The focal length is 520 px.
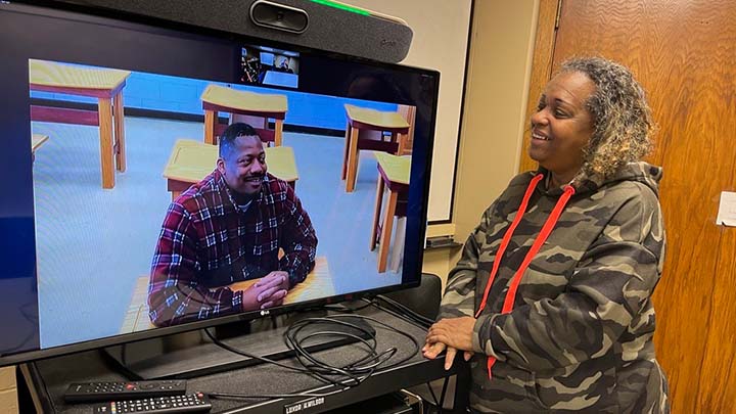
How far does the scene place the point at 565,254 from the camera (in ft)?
4.05

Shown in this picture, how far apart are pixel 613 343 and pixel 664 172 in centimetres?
105

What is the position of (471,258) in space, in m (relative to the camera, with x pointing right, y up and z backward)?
(0.30, -0.15, -1.50)

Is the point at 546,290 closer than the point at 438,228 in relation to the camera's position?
Yes

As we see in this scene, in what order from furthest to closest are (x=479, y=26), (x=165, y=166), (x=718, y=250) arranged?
(x=479, y=26) > (x=718, y=250) > (x=165, y=166)

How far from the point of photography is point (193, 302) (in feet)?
3.76

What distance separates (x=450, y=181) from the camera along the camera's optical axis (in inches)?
97.0

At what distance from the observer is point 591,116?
1259 mm

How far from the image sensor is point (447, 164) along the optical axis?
2.43 meters

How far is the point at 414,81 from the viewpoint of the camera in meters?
1.42

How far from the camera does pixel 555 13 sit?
2.10m

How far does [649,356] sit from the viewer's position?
50.8 inches

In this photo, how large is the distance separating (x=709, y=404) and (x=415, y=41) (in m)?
1.80

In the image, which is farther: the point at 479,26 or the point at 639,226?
the point at 479,26

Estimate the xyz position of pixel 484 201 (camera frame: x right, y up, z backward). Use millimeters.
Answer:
(525, 23, -2367)

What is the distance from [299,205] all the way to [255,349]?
0.36m

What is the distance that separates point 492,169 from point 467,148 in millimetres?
162

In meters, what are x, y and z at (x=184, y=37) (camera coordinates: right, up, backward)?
(-0.36, 0.33, -1.03)

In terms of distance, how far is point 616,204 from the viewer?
1.22 m

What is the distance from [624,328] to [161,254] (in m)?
1.02

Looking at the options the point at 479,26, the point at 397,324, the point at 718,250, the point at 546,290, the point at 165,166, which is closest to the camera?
the point at 165,166

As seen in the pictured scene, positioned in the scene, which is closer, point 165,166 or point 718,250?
point 165,166

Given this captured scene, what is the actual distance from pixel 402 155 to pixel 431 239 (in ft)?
3.43
